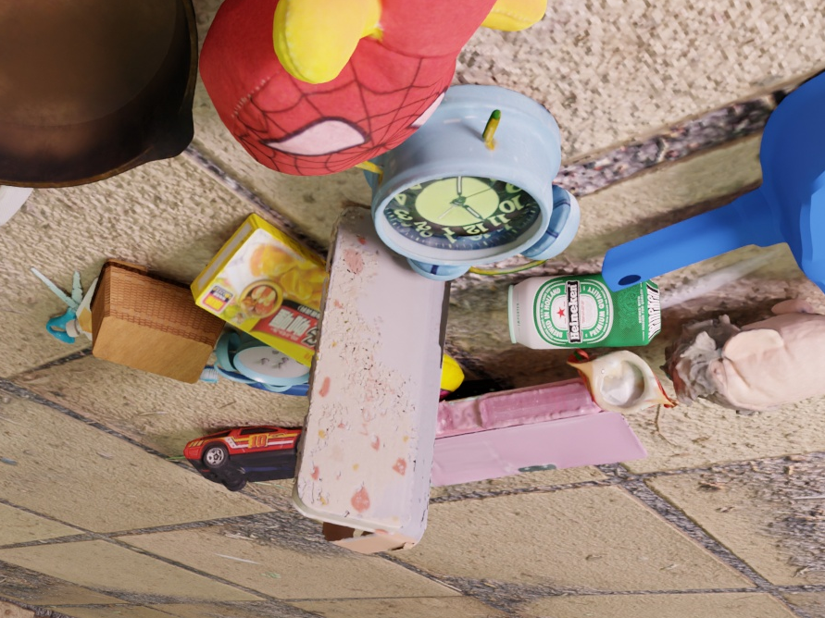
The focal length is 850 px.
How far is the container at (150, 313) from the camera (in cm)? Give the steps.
Edge pixels: (92, 304), (217, 339)
Physical size ≈ 10.7 cm
Size in pixels = √((217 - 92)² + (339 - 304)²) = 130 px
Depth = focal length × physical size / size in pixels = 850 × 10.7 / 130 = 70.0 cm
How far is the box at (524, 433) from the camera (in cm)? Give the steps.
Edge pixels: (430, 478), (645, 449)
Physical size ≈ 20.2 cm
Size in pixels = √((645 - 430)² + (478 - 449)²) = 217 px
Depth = focal length × physical size / size in pixels = 850 × 20.2 / 217 = 79.1 cm
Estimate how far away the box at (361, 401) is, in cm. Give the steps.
Edge pixels: (367, 209), (330, 539)
Physical size ≈ 22.6 cm
Size in pixels = √((367 - 330)² + (539 - 209)²) = 332 px
Depth = focal length × physical size / size in pixels = 850 × 22.6 / 332 = 57.9 cm
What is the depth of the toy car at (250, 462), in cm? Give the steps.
Edge pixels: (183, 456), (301, 428)
Physical size ≈ 13.9 cm
Size in pixels = √((301 - 183)² + (456 - 428)²) = 121 px
Depth = focal length × physical size / size in pixels = 850 × 13.9 / 121 = 97.6 cm
